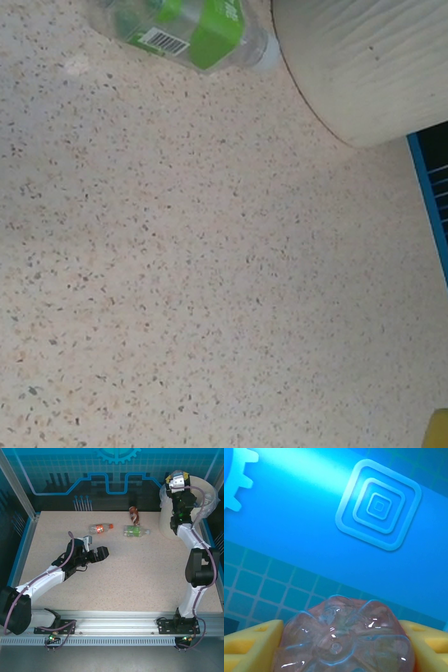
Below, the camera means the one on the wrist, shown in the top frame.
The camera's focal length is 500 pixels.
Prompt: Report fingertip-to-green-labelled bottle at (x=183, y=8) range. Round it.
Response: approximately 29 cm

